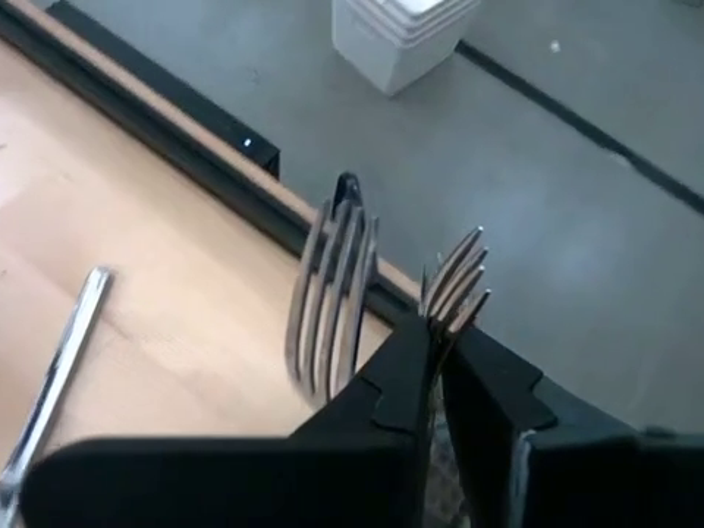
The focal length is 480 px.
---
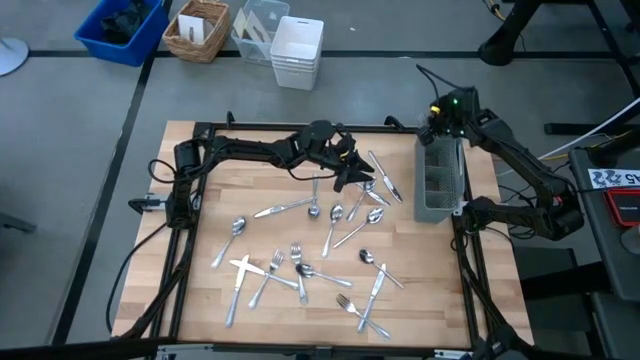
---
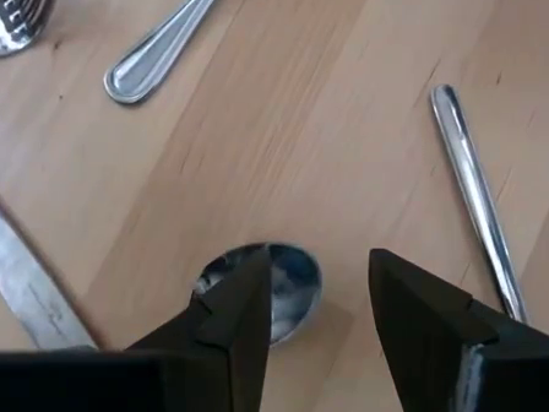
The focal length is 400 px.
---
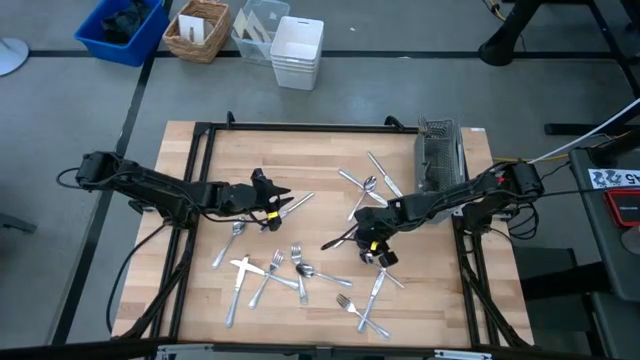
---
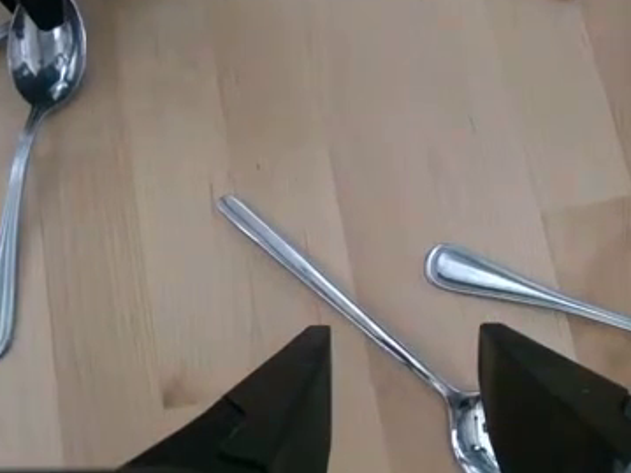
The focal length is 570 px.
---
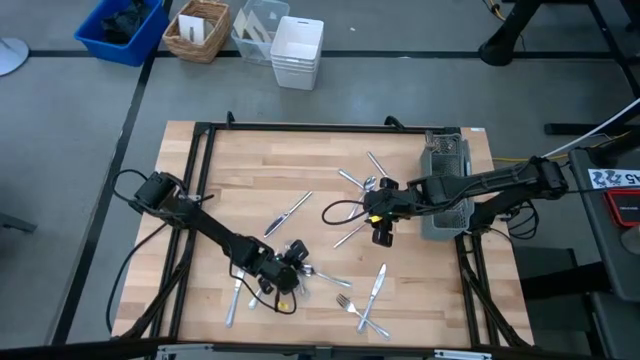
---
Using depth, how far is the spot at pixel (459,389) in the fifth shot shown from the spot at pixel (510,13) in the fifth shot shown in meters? Around 0.19 m.
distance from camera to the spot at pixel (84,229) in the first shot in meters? Around 0.31 m.
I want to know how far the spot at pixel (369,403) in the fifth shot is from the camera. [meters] Around 0.25 m.
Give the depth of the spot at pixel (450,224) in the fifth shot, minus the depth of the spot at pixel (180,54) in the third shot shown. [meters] 0.10 m.
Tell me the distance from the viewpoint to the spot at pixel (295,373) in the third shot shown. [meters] Around 0.14 m.
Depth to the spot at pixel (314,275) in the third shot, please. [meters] Around 0.14 m.
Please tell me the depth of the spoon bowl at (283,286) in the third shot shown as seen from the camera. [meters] Around 0.14 m.
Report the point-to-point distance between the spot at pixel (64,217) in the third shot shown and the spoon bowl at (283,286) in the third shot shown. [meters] Around 0.09 m.
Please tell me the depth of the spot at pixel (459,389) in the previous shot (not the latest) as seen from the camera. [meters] Around 0.25 m.
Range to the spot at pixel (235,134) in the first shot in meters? Around 0.78 m.
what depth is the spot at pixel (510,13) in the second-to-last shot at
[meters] Around 0.29 m.
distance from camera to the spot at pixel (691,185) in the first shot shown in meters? Around 1.53 m.
